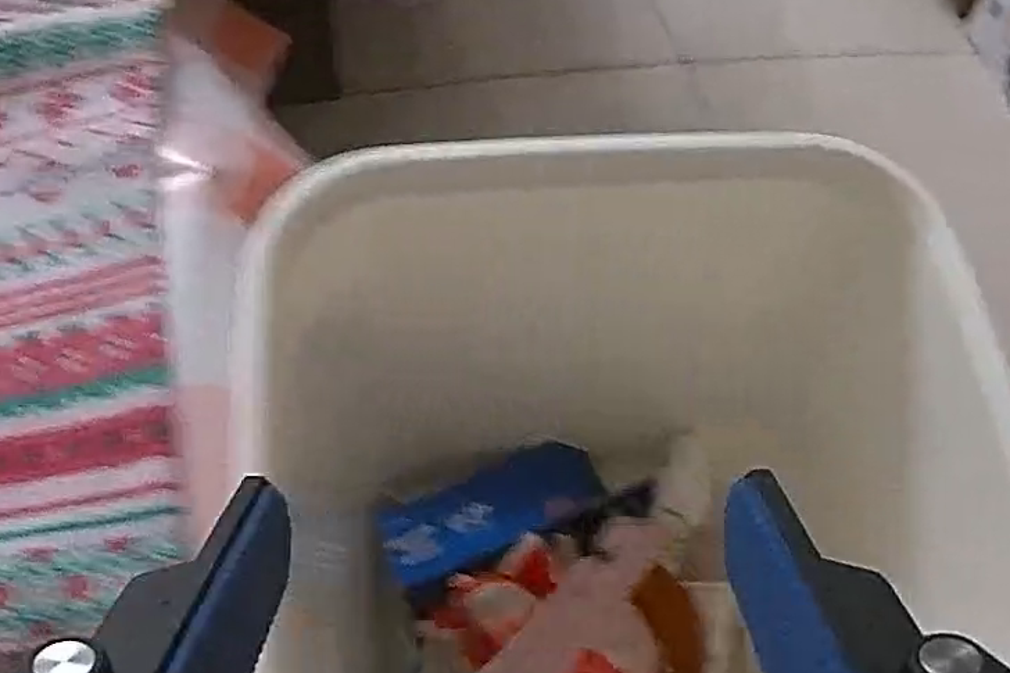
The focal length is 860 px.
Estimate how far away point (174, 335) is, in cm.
21.7
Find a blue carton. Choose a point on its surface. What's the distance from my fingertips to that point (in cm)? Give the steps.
Where the fingertips would meet: pixel (506, 505), depth ≈ 13.1 cm
Blue carton: pixel (436, 536), depth ≈ 40.5 cm
Ahead = object depth - fingertip depth = 40.5 - 13.1 = 27.4 cm
Right of the fingertips ≈ -3.5 cm
Down from the fingertips ≈ 8.9 cm
Total distance = sqrt(ahead^2 + right^2 + down^2) = sqrt(27.4^2 + (-3.5)^2 + 8.9^2) = 29.0 cm
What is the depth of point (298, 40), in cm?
57.2
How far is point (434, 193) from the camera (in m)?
0.263
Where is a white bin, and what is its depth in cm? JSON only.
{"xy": [436, 304], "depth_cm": 30.4}
